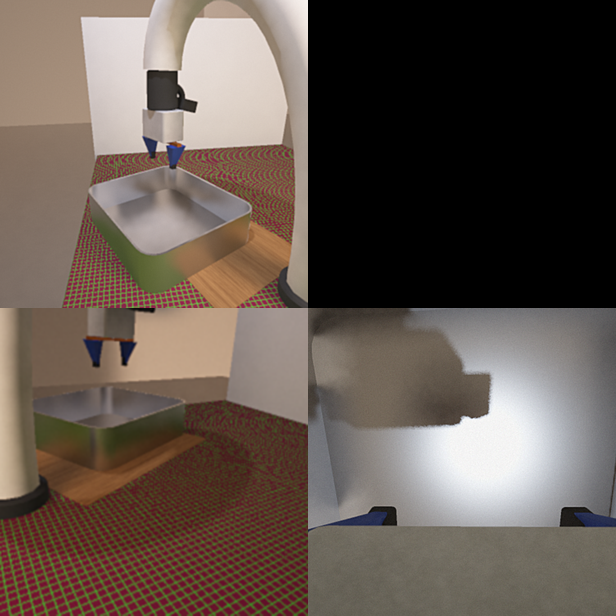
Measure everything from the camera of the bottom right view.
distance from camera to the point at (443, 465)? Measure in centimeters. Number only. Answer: 24.1
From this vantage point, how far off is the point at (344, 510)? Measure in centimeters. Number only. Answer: 24.5
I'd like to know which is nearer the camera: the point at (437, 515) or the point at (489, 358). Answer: point at (489, 358)
